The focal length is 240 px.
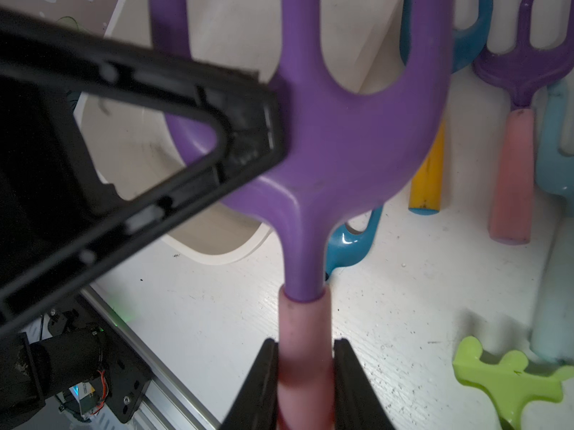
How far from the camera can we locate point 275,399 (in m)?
0.08

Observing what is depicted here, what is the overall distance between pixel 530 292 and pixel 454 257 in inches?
2.34

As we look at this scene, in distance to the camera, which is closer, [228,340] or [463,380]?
[463,380]

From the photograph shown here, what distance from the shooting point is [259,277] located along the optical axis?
0.28 meters

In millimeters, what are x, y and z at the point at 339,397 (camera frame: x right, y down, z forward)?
(16, 51, 71)

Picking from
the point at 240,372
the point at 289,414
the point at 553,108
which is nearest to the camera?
the point at 289,414

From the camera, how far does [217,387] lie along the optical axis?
28.6cm

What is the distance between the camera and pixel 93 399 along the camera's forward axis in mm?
331

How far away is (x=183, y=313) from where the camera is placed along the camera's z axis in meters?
0.31

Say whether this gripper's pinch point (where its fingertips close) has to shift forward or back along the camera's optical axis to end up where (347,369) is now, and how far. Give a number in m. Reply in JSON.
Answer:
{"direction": "back", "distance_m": 0.020}

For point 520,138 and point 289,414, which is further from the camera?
point 520,138

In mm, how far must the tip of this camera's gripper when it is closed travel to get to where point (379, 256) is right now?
160

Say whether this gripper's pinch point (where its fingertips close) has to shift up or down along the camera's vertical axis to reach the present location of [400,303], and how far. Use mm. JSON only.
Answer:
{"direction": "down", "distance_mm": 28}

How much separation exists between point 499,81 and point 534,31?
5.1 cm

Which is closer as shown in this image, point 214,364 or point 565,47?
point 565,47

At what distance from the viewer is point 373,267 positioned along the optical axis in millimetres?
232

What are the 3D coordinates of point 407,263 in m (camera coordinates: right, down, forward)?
(0.114, 0.043, 0.221)

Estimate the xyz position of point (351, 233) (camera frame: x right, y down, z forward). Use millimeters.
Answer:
(65, 18, 239)

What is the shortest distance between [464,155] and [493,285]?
109mm

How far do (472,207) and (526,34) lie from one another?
14.6 cm

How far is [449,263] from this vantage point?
20.8 cm

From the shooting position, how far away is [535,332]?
0.583 ft

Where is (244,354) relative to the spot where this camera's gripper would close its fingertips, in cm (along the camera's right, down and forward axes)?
(-5.4, 9.6, 18.0)

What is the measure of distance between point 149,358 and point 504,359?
37.8cm

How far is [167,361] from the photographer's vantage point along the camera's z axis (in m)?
0.31

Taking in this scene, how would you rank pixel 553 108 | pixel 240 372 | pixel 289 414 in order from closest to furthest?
pixel 289 414
pixel 553 108
pixel 240 372

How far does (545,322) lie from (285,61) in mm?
254
